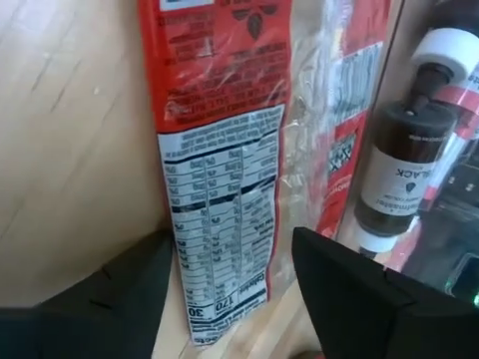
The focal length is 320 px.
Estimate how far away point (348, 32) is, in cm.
11.9
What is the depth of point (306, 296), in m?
0.094
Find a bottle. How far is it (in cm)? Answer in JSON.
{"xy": [412, 134], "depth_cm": 16.2}
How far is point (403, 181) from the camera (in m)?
0.177
